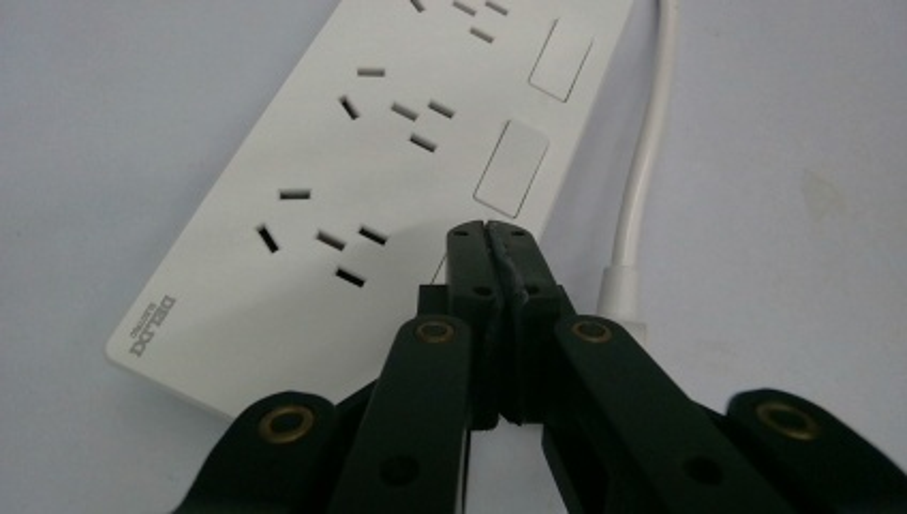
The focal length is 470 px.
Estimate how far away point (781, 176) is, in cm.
18.9
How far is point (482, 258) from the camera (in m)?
0.092
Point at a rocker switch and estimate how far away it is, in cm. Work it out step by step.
Pixel: (512, 168)
Opposite edges: (489, 158), (534, 179)
Size in the image = √((534 - 489)² + (179 - 158)²) = 50 px
Actual size ≈ 1.5 cm
Distance from the camera = focal length · actual size / size in the image = 470 · 1.5 / 50 = 14.1 cm
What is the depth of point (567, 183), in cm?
16.9
